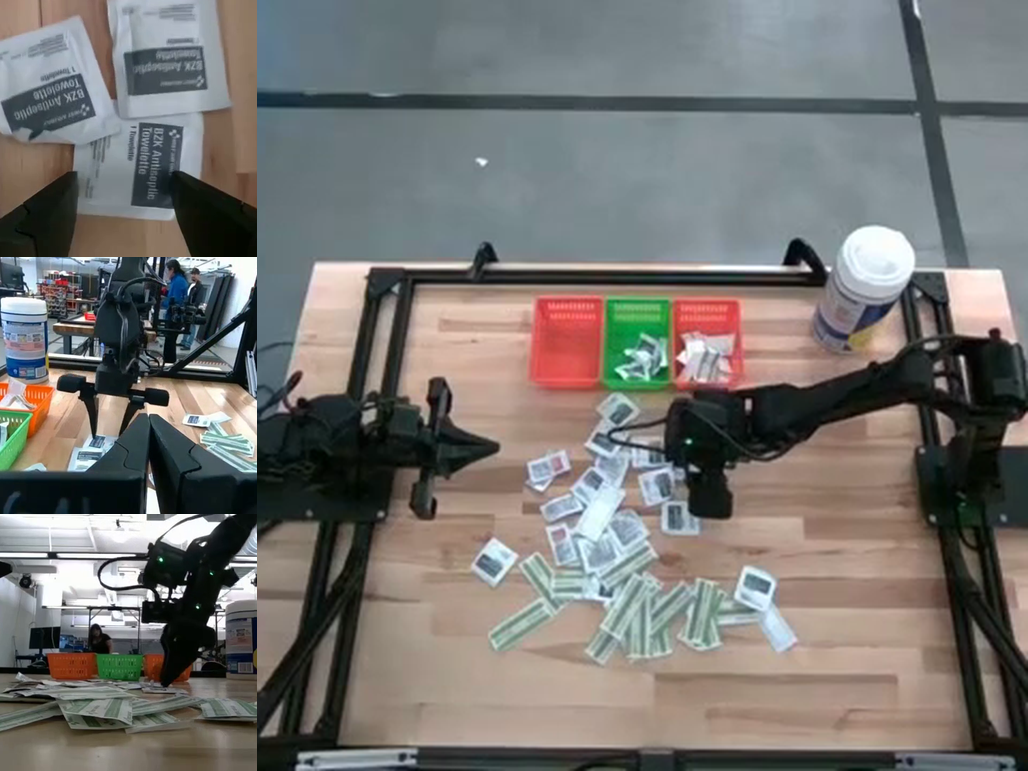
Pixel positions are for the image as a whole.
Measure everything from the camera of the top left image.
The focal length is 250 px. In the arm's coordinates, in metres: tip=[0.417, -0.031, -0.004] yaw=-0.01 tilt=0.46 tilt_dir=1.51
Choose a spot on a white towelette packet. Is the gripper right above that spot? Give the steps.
White towelette packet: at (140, 170)
Where the gripper would land: (127, 180)
Error right in the image ≈ 0.006 m
Error up in the image ≈ 0.004 m
Image right, in the arm's axes = (cos(yaw), sin(yaw)) = (cos(-0.01), sin(-0.01)) = (1.000, -0.010)
Image up, in the arm's axes = (-sin(yaw), cos(yaw)) = (0.010, 1.000)
Move = error right × image right + error up × image up = 0.006 × (1.000, -0.010) + 0.004 × (0.010, 1.000) = (0.006, 0.004) m
New position = tip + move = (0.417, -0.031) + (0.006, 0.004) = (0.423, -0.027) m
Length of the move = √(0.006² + 0.004²) = 0.007 m
Lined up (within 0.02 m)? 0.007 < 0.02, so yes
